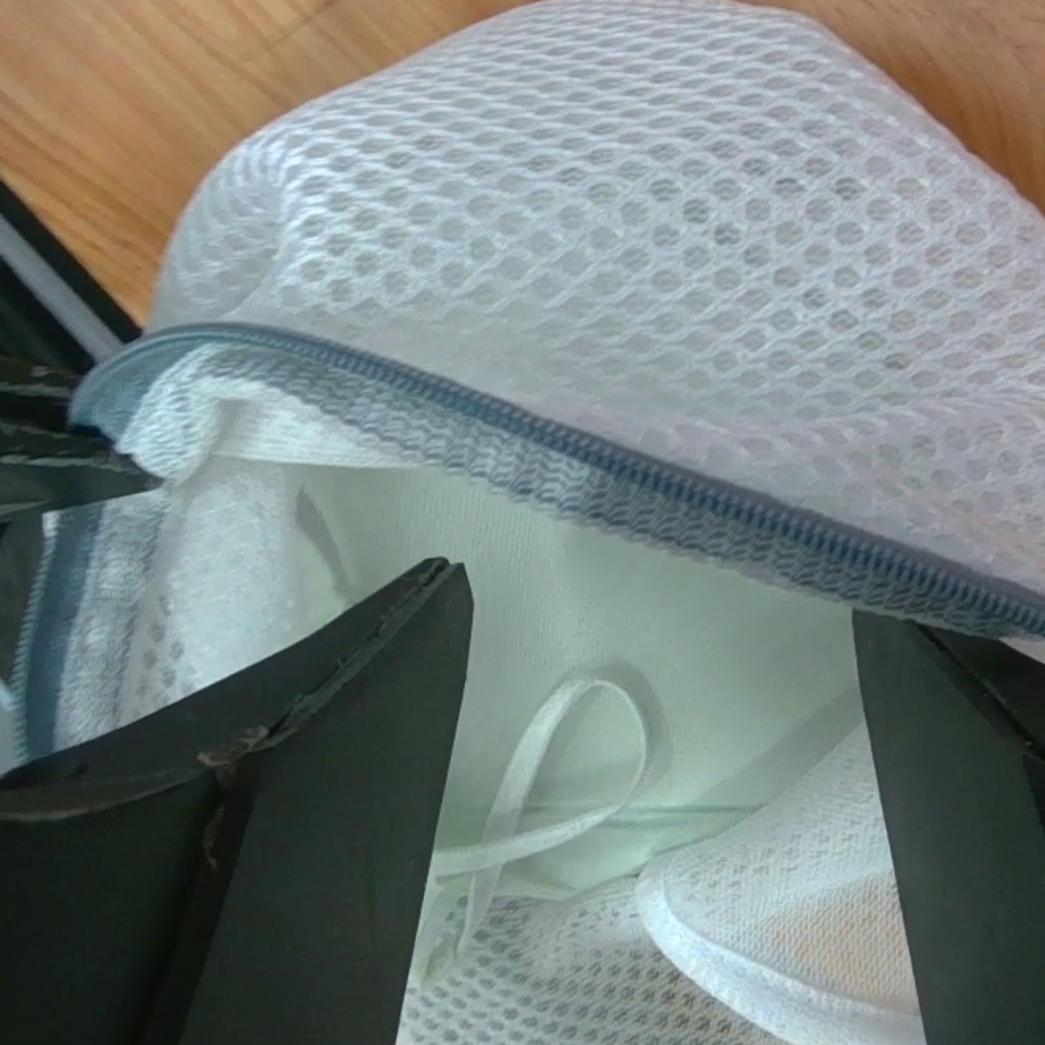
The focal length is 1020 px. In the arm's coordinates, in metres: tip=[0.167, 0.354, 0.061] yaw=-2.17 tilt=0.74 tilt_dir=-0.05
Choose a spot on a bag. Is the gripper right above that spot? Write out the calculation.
Bag: at (628, 331)
Going straight down, the gripper lands at: (769, 500)
Gap right in the image ≈ 0.010 m, ignoring height (the point only appears left of the landing spot because of the viewpoint)
Gap up in the image ≈ 0.042 m
Image right, in the arm's axes = (cos(yaw), sin(yaw)) = (cos(-2.17), sin(-2.17)) = (-0.564, -0.826)
Image up, in the arm's axes = (-sin(yaw), cos(yaw)) = (0.826, -0.564)
Move = gap right · image right + gap up · image up = 0.010 · (-0.564, -0.826) + 0.042 · (0.826, -0.564) = (0.029, -0.032) m
New position = tip + move = (0.167, 0.354) + (0.029, -0.032) = (0.196, 0.322) m
Length of the move = √(0.029² + (-0.032)²) = 0.043 m
Lined up (within 0.02 m)? 0.043 ≥ 0.02, so no
